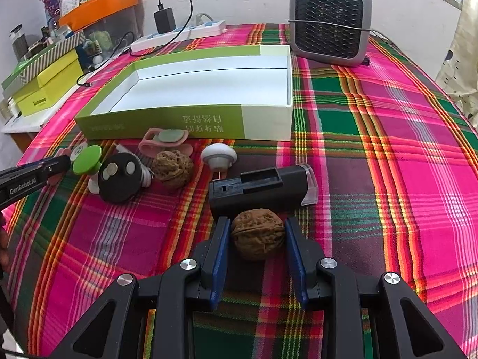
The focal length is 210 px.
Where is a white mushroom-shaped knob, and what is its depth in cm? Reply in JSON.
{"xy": [219, 156], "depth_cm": 14.5}
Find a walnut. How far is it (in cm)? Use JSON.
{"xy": [257, 230], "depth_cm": 10.3}
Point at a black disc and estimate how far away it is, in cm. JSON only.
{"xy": [120, 186], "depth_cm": 14.1}
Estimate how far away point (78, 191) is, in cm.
15.6
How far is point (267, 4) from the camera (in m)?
0.469
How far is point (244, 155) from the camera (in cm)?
16.9
